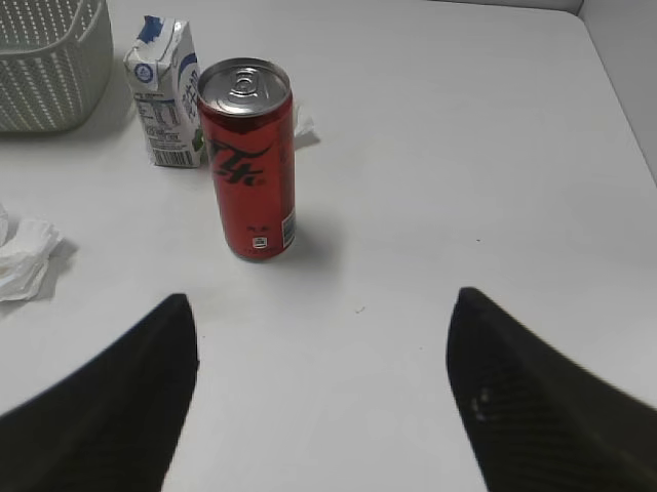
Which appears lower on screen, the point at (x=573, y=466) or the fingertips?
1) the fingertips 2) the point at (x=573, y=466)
2) the point at (x=573, y=466)

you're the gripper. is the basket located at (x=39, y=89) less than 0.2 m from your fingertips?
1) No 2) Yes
1) No

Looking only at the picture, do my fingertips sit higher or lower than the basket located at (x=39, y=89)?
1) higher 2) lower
2) lower

